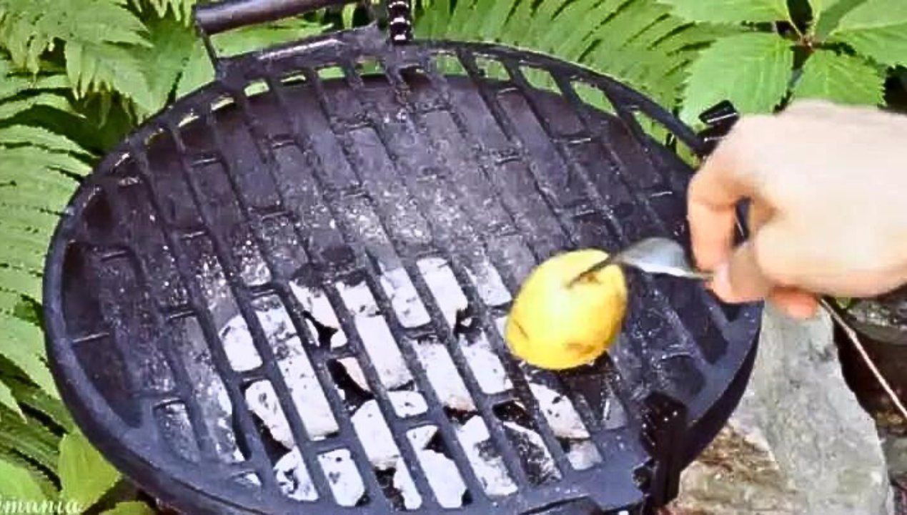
Operator: What's the z-distance of the metal fork from the camera in feet? Roughly is fine.
Robot: 4ft
Operator: Let me know the depth of pixel (797, 384). Use feet. Roughly is fine.
Robot: 6ft
Operator: If you measured from the camera, would pixel (43, 216) or the lemon at (567, 312) be closer?
Robot: the lemon at (567, 312)
Operator: Estimate how far from the lens the grill grate bar at (408, 353) is. Use feet. Roughly is fine.
Robot: 4ft
Operator: Range to pixel (387, 185) in feet? Roughly is fine.
Robot: 5ft
Operator: Camera-to-pixel (585, 231) range in feet? Roughly is fine.
Robot: 5ft
